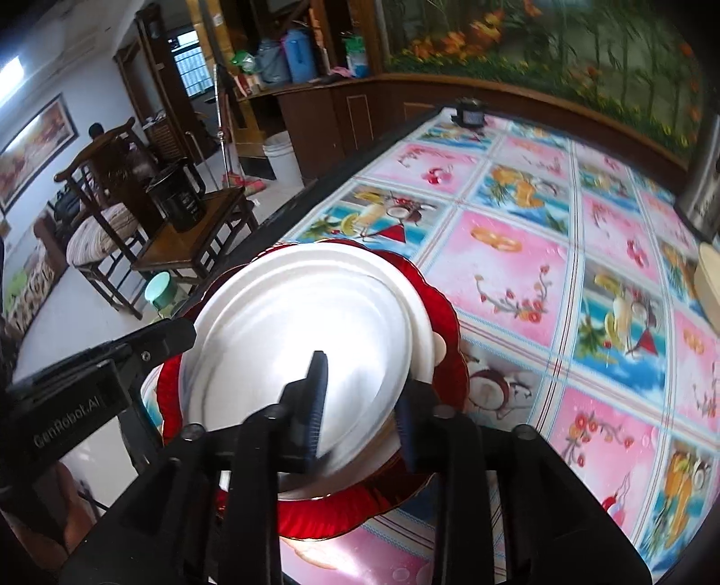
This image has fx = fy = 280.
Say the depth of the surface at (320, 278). around 16.6 cm
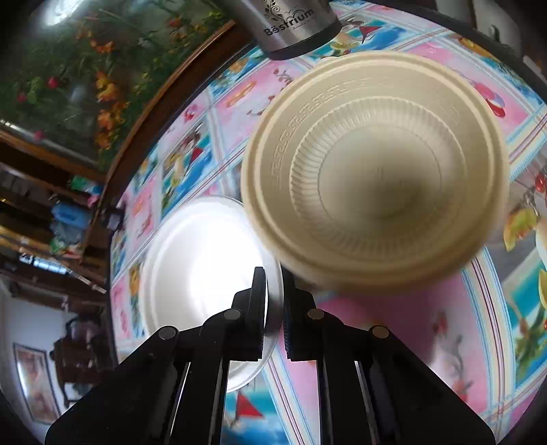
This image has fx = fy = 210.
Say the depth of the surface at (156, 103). around 81.9 cm
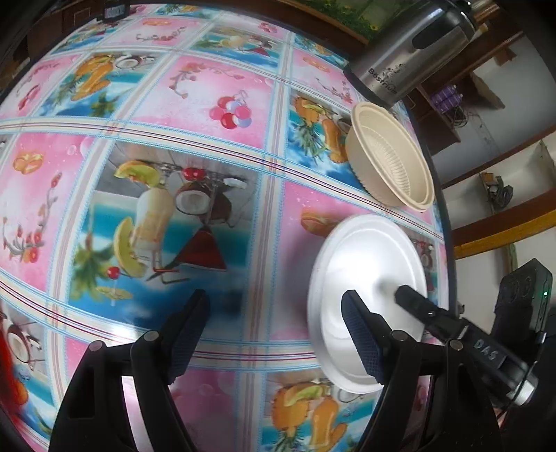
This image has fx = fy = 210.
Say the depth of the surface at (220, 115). around 16.7 cm
